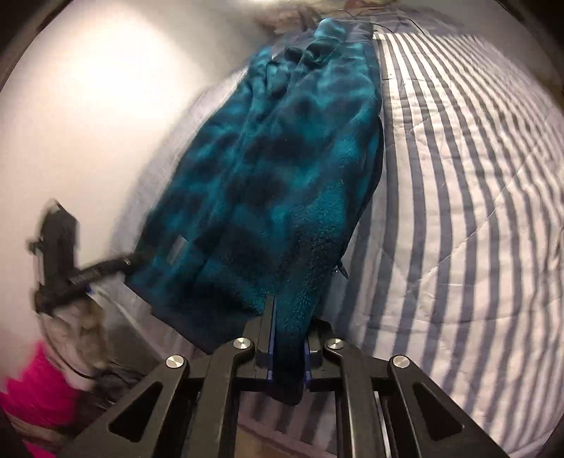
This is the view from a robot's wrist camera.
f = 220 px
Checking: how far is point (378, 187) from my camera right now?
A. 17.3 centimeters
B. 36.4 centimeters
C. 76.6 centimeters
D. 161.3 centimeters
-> A
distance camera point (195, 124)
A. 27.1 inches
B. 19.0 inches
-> B
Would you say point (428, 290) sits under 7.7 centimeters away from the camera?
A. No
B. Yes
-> A
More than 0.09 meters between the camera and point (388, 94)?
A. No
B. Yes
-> B
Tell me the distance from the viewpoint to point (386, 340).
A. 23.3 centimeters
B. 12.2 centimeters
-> B
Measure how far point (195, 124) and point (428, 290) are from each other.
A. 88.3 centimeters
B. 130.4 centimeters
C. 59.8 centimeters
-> C
